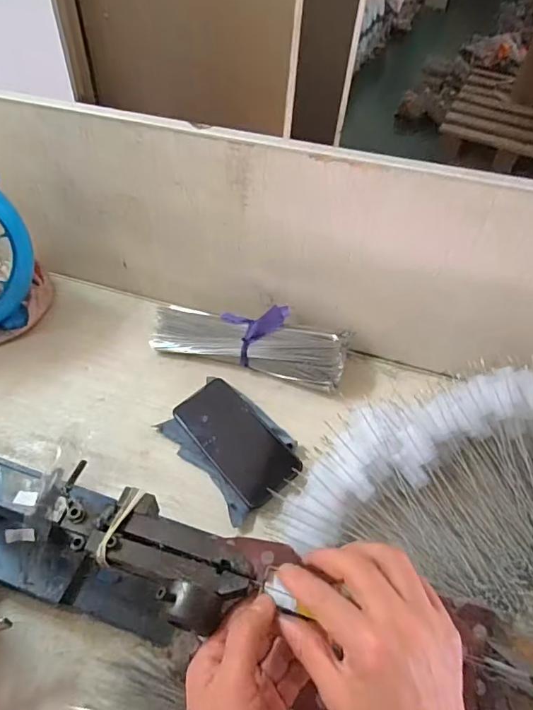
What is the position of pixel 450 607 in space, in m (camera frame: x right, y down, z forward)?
(0.160, 0.221, 0.404)

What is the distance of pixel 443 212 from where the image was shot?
48.1cm

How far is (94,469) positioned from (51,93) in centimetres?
85.7

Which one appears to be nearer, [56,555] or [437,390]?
[56,555]

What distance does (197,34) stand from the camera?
4.856 ft

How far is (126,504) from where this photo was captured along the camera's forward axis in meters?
0.339

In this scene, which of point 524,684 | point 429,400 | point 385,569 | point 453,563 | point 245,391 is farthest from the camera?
point 245,391

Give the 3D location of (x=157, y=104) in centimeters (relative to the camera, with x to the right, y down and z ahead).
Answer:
(-38.0, -87.1, 161.4)

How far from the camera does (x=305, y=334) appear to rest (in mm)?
593

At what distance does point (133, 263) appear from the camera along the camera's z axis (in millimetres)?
672

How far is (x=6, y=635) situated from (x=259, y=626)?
0.291 meters

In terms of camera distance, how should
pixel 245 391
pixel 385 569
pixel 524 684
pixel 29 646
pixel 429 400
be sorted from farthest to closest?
pixel 245 391
pixel 429 400
pixel 29 646
pixel 524 684
pixel 385 569

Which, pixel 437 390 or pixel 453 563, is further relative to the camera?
pixel 437 390

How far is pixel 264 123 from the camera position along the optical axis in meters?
1.650

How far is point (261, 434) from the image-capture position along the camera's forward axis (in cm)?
55.0

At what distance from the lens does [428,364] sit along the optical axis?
62.6 cm

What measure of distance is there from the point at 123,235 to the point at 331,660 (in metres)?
0.562

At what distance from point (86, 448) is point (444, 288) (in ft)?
1.520

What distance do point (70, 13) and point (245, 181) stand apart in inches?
49.80

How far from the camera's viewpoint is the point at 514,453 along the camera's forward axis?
516 millimetres

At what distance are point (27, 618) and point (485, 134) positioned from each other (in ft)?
9.423

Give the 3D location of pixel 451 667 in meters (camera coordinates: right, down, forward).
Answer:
(0.104, 0.176, 0.260)

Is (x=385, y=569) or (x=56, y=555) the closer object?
(x=385, y=569)
